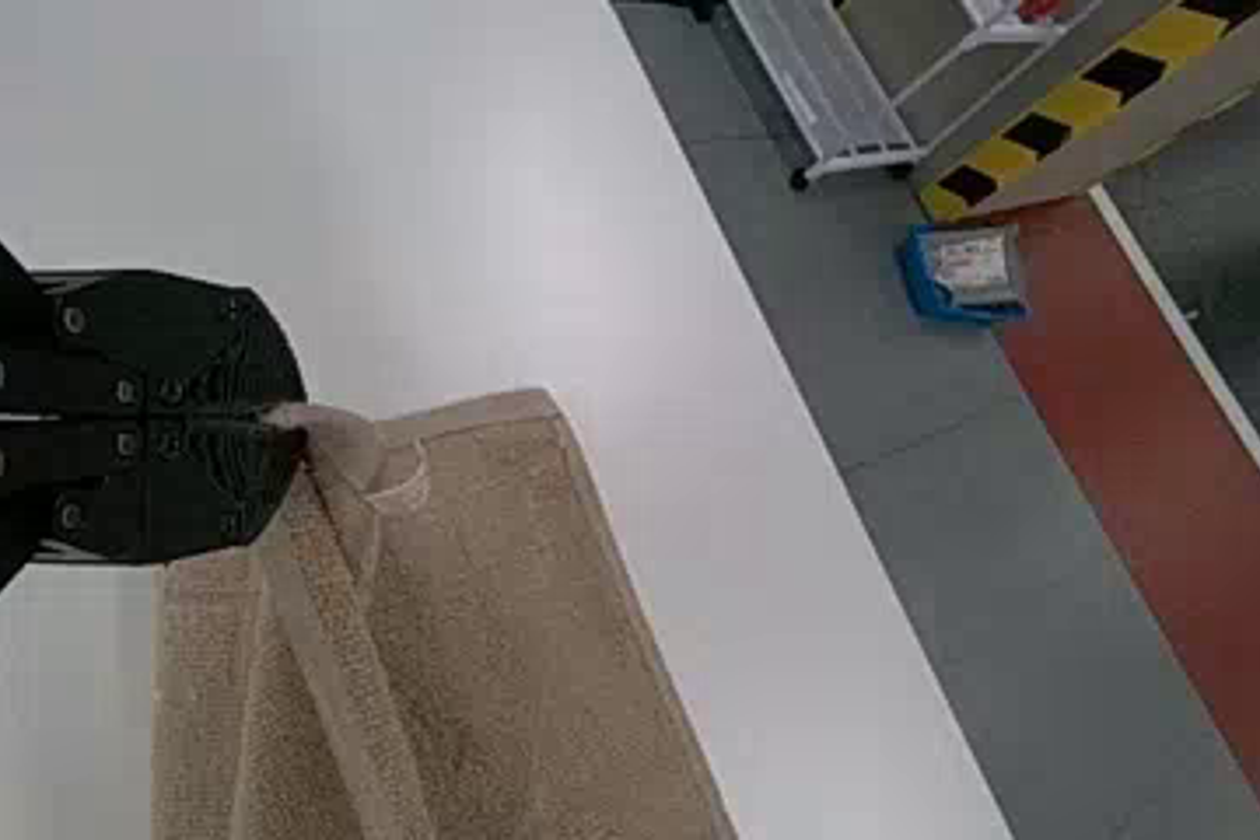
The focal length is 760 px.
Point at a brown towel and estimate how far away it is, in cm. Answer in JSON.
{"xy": [414, 691], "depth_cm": 27.8}
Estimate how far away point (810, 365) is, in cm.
157.5
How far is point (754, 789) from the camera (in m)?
0.321
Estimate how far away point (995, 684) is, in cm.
145.6
